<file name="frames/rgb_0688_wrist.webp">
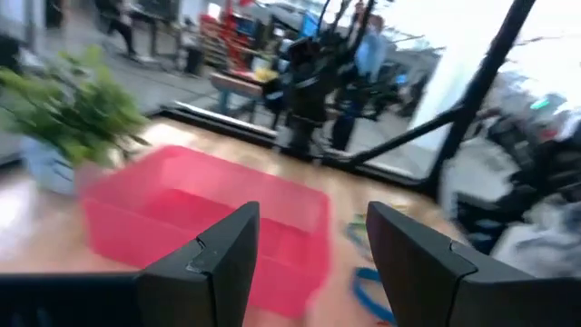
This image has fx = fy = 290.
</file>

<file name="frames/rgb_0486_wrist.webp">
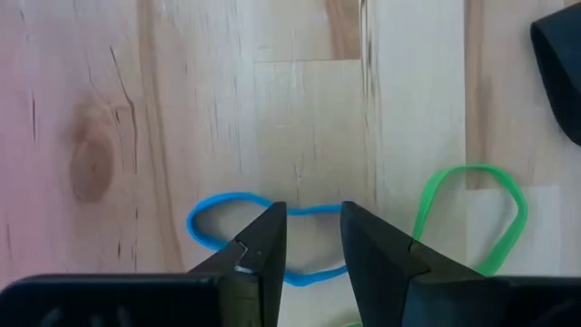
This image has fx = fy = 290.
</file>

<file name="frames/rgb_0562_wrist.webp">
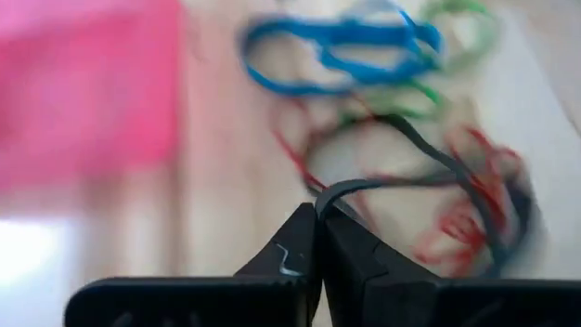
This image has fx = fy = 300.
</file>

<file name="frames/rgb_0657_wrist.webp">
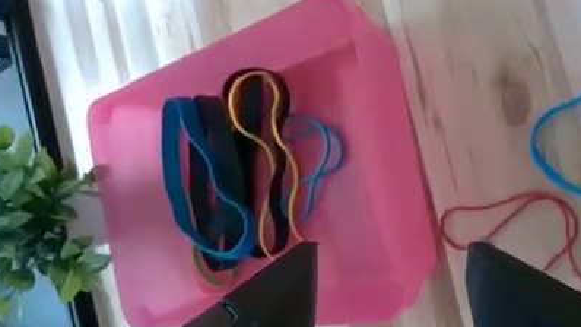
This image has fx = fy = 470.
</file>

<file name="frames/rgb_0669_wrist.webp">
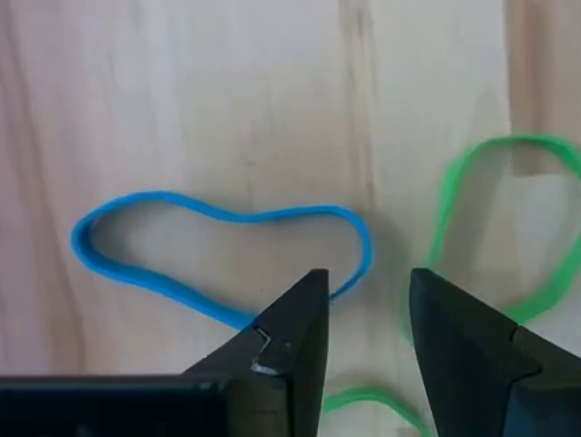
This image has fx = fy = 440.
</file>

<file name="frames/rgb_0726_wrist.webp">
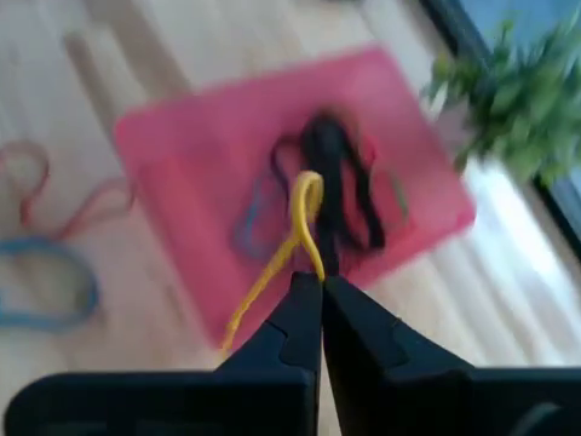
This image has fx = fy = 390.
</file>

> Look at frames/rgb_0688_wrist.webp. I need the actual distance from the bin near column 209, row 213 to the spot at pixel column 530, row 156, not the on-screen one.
It comes to 789 millimeters.
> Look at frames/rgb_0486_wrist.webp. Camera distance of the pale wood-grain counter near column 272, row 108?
It's 117 millimeters away.
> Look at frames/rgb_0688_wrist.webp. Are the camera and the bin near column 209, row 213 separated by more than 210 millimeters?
Yes
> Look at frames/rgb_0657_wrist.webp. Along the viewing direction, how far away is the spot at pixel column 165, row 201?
442 millimeters.
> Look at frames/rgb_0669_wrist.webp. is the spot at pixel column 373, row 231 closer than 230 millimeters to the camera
Yes
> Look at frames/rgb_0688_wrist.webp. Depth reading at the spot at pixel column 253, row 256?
93 millimeters.
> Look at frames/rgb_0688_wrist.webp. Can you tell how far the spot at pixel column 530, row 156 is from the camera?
It's 732 millimeters away.
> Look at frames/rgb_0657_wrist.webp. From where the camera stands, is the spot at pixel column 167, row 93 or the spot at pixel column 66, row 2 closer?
Should be the spot at pixel column 167, row 93.
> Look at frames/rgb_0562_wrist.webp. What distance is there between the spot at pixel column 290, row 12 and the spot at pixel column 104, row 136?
189 millimeters
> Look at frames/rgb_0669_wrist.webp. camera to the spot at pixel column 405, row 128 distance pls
Somewhere near 112 millimeters.
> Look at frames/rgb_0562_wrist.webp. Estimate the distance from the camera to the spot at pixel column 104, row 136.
Estimated at 248 millimeters.
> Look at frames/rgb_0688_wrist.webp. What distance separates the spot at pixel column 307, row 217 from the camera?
It's 445 millimeters away.
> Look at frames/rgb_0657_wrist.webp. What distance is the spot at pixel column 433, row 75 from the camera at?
294 millimeters or so.
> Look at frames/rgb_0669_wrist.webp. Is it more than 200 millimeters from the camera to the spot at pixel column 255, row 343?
No
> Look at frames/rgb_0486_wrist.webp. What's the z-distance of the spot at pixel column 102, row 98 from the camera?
Its depth is about 113 millimeters.
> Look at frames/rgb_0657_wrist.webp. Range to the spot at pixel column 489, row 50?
Roughly 272 millimeters.
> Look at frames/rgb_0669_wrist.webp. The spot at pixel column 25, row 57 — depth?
Its depth is about 114 millimeters.
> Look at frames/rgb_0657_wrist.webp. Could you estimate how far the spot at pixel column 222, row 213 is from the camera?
Looks like 374 millimeters.
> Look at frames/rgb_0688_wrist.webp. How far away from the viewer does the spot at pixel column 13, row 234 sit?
Roughly 288 millimeters.
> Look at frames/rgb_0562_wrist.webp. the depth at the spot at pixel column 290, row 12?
Looks like 262 millimeters.
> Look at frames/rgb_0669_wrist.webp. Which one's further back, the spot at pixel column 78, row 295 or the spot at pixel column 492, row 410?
It would be the spot at pixel column 78, row 295.
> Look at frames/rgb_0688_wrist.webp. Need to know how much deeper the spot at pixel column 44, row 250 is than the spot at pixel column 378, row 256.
Estimated 186 millimeters.
